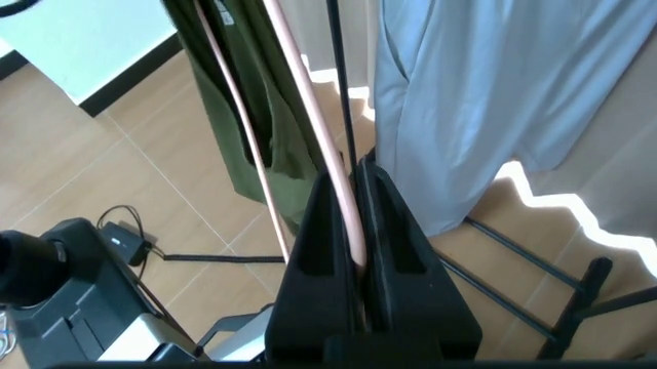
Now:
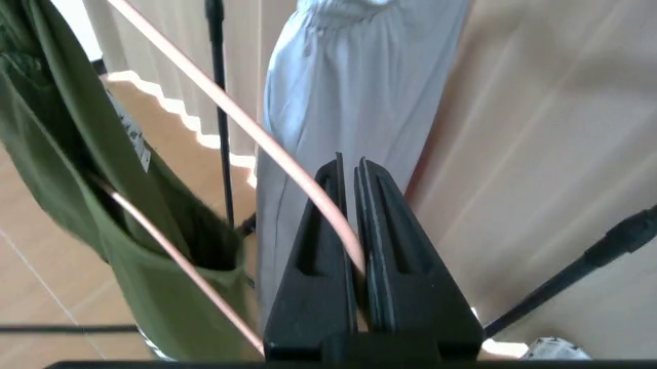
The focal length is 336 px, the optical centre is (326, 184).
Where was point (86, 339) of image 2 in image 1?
[246, 267]
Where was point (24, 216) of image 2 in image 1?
[181, 168]
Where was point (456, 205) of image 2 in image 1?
[643, 120]
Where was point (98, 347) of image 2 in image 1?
[256, 274]
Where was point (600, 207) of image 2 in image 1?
out of view
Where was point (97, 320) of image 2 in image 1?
[251, 252]
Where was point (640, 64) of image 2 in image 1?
out of view
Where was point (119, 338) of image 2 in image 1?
[271, 267]
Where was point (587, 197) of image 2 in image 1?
out of view
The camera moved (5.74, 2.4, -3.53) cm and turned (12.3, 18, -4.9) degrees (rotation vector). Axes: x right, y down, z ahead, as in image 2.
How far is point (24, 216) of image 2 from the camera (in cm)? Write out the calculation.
In image 1: (181, 168)
Lens distortion: small
Without the rotation = (181, 168) rotated by (-12.3, -18, 4.9) degrees = (27, 225)
Shift in y = 225 - 216 = 9 px, too small to triangulate
Depth by eye: about 123.3 cm
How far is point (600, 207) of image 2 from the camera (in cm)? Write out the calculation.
In image 1: out of view, so can't triangulate
Depth by eye: about 62.8 cm
